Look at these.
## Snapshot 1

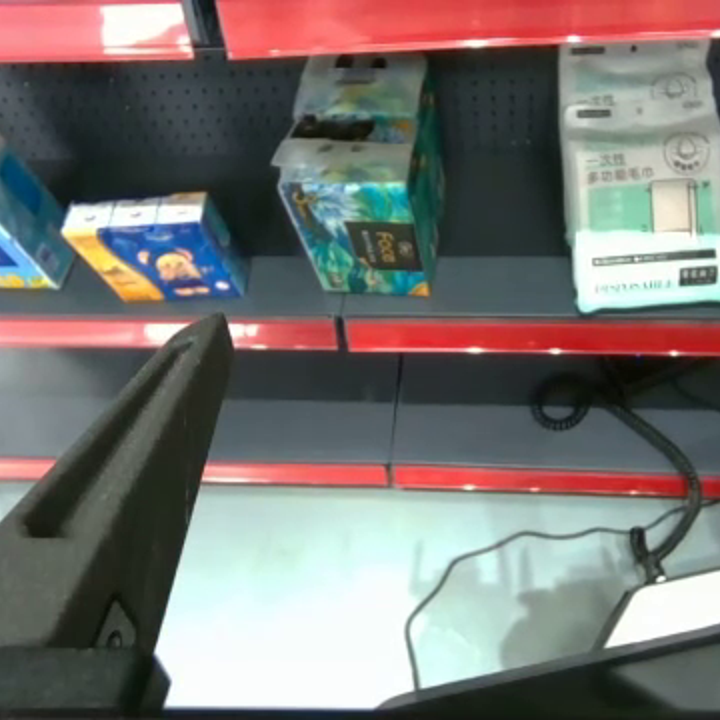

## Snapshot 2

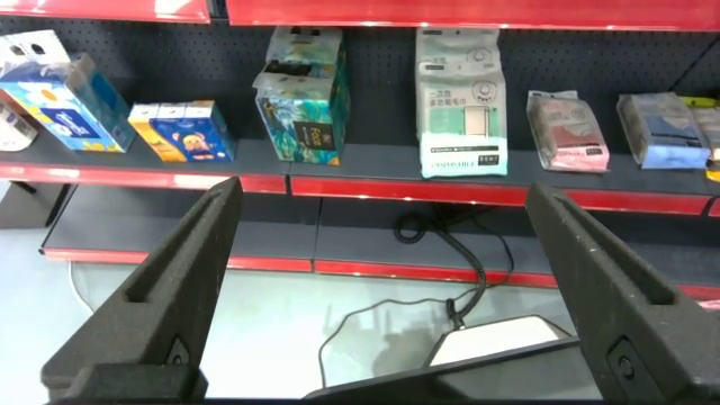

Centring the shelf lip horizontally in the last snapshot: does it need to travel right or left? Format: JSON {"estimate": "left"}
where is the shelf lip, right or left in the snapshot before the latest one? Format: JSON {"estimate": "left"}
